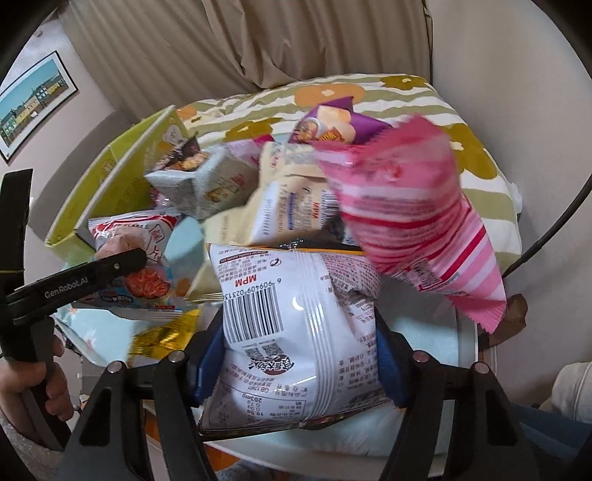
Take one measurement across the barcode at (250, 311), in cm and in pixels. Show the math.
Real size: about 2.0 cm
Edge pixels: (246, 293), (256, 338)
Size in pixels = sqrt((256 - 246)^2 + (338 - 293)^2) = 46 px
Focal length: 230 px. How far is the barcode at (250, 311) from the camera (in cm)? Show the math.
Distance from the camera = focal length * real size / size in pixels = 230 * 2.0 / 46 = 10.0 cm
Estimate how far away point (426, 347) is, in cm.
13.9
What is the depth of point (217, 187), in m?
0.19
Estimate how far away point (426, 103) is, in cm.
59.1
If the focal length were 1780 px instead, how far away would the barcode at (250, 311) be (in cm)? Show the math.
Distance from the camera = focal length * real size / size in pixels = 1780 * 2.0 / 46 = 77.4 cm
